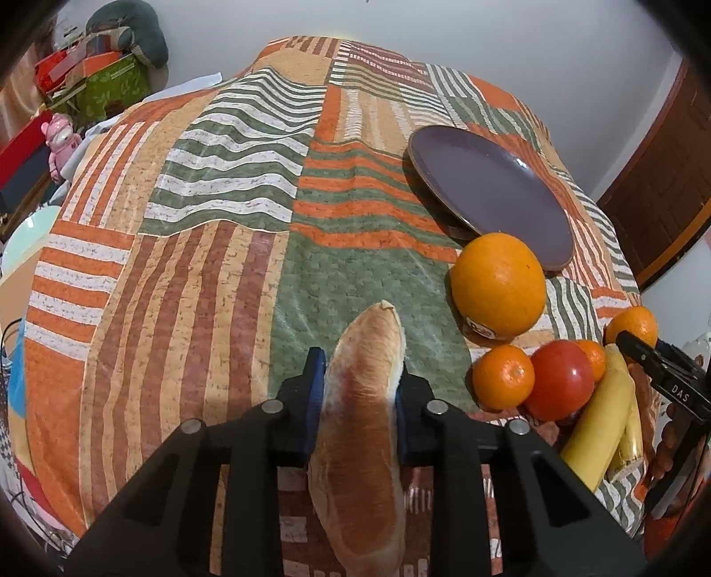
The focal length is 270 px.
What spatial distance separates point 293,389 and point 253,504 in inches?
1.90

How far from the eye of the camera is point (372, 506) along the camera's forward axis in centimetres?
6.7

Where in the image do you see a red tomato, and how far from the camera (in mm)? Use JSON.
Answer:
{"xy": [562, 380], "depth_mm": 106}

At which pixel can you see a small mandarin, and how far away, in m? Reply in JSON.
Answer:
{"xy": [502, 377], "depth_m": 0.112}

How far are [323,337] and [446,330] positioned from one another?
0.068 metres

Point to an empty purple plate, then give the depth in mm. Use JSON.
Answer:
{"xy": [489, 191], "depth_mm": 235}

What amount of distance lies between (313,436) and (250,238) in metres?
0.107

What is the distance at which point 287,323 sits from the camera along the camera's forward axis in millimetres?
123

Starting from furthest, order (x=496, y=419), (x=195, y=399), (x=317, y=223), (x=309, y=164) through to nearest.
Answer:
1. (x=309, y=164)
2. (x=317, y=223)
3. (x=496, y=419)
4. (x=195, y=399)

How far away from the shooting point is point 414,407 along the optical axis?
8.2 cm

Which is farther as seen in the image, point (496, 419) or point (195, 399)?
point (496, 419)

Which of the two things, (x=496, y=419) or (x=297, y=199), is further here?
(x=297, y=199)

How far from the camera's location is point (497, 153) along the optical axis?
267mm

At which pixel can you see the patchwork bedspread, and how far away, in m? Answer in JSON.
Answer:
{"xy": [231, 231], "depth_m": 0.140}

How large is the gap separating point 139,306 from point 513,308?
206 mm

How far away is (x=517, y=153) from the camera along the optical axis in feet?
1.060

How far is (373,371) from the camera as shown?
0.096m

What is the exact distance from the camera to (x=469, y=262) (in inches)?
5.49

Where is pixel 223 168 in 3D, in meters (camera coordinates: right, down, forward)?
(-0.102, -0.090, 0.177)

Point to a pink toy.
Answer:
(62, 138)

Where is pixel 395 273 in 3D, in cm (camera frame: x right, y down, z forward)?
(2.2, -0.8, 16.0)

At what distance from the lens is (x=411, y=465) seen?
0.066 meters
